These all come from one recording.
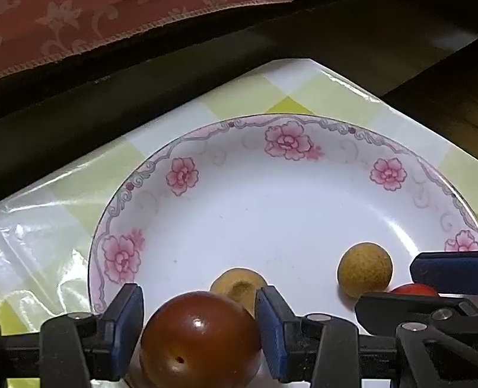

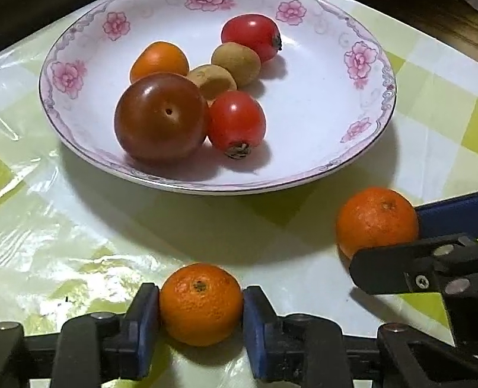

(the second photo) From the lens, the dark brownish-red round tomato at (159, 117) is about 6.8 inches away.
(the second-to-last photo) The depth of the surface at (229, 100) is 11.4 inches.
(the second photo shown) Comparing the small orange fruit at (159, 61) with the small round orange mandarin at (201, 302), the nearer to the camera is the small round orange mandarin.
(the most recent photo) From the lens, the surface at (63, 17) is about 10.9 inches away.
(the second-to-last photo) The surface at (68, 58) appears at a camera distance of 9.1 inches.
